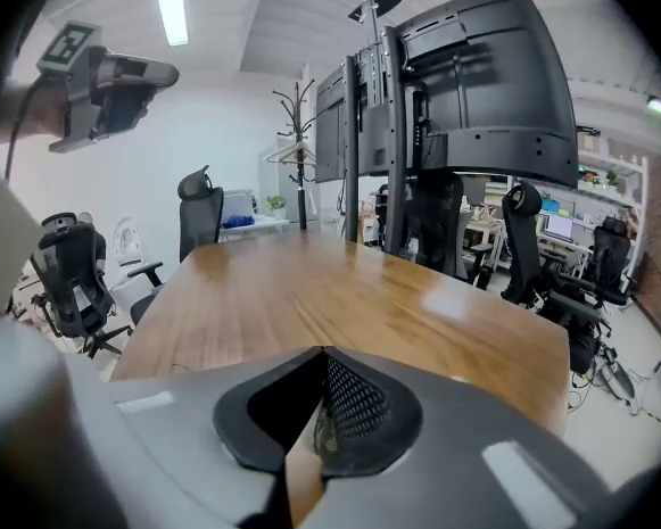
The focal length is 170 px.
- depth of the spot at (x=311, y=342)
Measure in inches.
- 7.0 in, roughly.
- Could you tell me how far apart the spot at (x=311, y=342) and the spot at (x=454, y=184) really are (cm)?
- Approximately 89.8 cm.
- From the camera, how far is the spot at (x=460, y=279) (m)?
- It's about 0.842 m away.
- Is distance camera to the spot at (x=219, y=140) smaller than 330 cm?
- Yes
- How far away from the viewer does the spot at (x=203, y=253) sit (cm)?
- The depth is 54.6 cm.
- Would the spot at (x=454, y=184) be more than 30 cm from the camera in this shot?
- Yes
